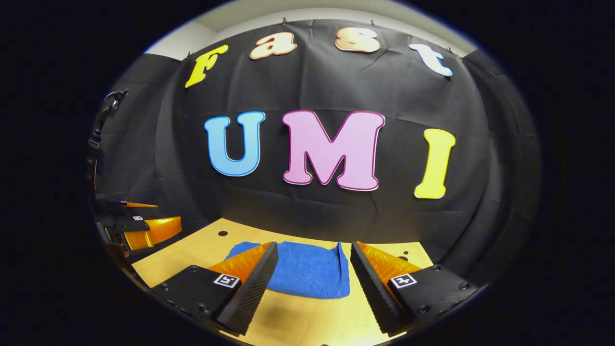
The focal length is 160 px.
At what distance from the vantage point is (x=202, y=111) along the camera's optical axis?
22.55 inches

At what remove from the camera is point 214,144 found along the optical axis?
0.614m

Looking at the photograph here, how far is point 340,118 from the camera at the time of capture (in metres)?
0.476

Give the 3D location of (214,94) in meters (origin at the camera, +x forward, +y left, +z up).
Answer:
(0.539, 0.459, 0.451)

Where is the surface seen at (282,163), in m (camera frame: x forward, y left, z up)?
(0.585, 0.102, 0.060)

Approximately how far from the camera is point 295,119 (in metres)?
0.510

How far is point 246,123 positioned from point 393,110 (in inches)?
22.16

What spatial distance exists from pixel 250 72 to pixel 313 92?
330 millimetres

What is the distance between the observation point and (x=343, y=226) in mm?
617

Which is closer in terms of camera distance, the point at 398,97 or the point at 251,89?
the point at 398,97

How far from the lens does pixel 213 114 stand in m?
0.574

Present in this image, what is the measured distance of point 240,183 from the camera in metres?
0.665

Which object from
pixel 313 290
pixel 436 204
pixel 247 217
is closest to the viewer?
pixel 313 290

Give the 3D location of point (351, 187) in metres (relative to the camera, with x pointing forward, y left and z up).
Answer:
(0.541, -0.155, -0.043)

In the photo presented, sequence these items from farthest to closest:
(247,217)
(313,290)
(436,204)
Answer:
1. (247,217)
2. (436,204)
3. (313,290)

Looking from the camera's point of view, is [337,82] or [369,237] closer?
[337,82]

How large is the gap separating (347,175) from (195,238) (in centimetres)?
79.5

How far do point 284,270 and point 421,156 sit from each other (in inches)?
26.29

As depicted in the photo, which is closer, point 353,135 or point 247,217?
point 353,135

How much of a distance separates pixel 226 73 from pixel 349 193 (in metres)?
0.847

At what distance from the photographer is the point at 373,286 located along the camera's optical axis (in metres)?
0.067

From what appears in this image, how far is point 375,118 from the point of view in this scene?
44.3 centimetres

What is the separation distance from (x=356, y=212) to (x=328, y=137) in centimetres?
34.6
